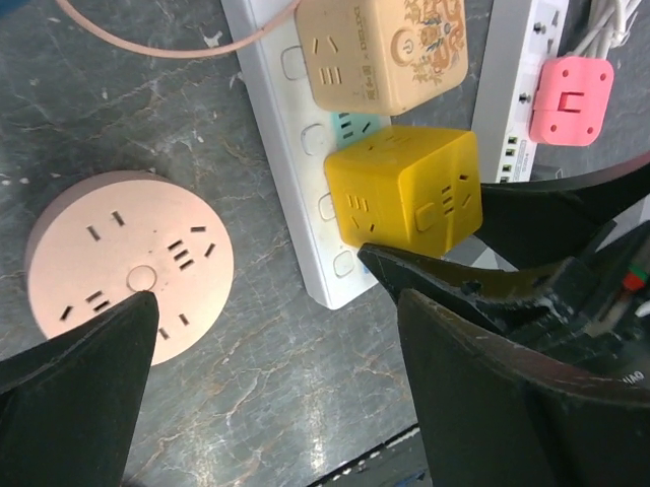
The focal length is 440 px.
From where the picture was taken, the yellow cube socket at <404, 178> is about 20.9 cm away.
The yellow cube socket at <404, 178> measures 8.0 cm across.
